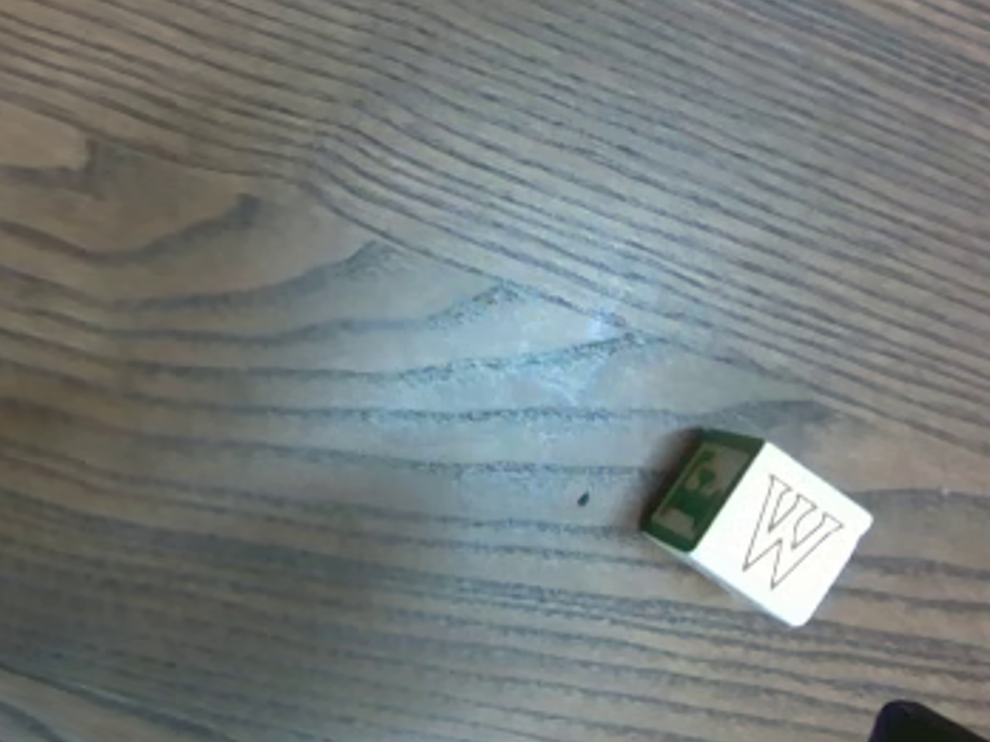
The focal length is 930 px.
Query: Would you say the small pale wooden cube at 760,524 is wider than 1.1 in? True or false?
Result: True
